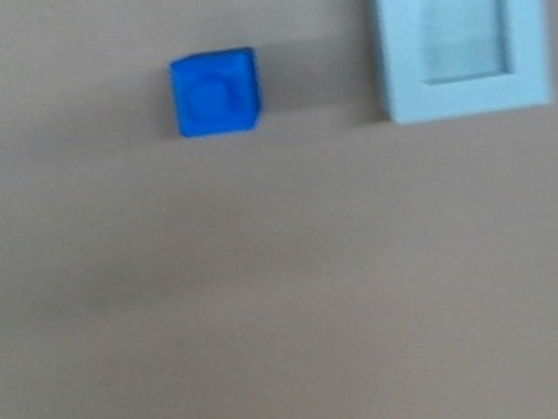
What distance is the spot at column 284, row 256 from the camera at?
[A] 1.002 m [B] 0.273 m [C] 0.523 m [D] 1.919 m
[C] 0.523 m
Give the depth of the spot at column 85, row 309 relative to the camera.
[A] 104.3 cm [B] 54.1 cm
[B] 54.1 cm
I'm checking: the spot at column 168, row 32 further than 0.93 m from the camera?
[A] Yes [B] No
[B] No
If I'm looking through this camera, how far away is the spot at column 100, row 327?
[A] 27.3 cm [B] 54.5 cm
[B] 54.5 cm
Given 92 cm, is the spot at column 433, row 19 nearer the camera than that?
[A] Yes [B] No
[A] Yes
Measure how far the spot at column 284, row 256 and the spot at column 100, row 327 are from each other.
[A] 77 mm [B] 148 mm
[B] 148 mm
